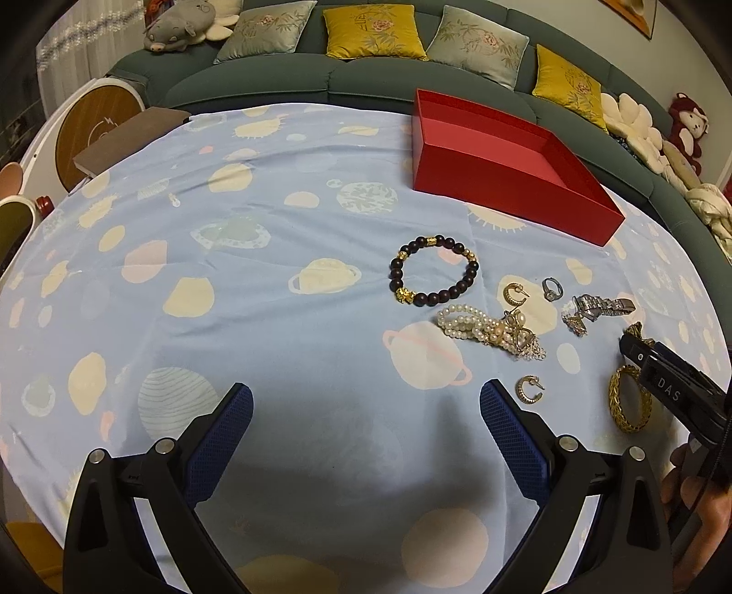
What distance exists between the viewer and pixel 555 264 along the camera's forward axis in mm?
210

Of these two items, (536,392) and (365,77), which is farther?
(365,77)

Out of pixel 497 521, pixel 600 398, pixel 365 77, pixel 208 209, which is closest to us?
pixel 497 521

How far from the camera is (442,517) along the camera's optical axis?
0.347ft

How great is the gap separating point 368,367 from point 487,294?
0.098 m

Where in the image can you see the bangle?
(629, 404)

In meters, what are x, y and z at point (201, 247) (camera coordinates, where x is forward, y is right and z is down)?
(0.182, -0.123, -0.044)

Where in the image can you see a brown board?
(133, 137)

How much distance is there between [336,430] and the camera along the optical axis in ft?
0.418

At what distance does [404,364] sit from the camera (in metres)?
0.150

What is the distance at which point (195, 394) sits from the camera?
4.90 inches

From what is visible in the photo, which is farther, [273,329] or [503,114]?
[503,114]

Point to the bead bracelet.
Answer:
(433, 272)

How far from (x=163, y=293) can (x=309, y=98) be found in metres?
0.883

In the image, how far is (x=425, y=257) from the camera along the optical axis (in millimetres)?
196

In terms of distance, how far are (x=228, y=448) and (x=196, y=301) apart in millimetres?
101

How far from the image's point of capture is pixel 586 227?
0.743ft

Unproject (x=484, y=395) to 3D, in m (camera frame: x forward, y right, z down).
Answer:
(0.108, 0.049, 0.037)

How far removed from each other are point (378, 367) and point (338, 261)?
0.078 meters

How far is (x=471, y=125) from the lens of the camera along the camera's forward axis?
36.2 cm
